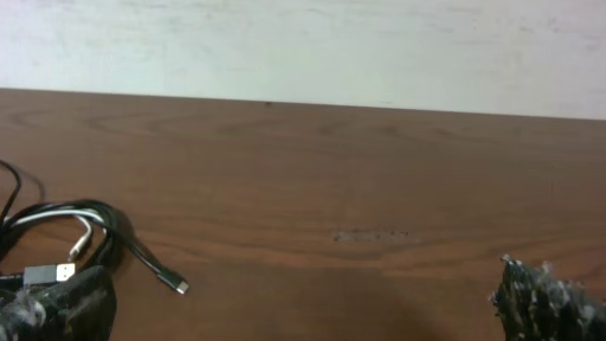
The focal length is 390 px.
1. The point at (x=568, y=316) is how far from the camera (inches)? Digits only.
2.9
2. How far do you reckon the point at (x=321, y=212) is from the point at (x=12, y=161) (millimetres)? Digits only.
371
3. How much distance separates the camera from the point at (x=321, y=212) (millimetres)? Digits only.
387
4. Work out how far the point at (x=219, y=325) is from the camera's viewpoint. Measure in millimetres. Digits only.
275
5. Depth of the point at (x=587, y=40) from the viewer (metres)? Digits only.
0.546
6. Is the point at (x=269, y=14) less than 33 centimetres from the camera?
No.
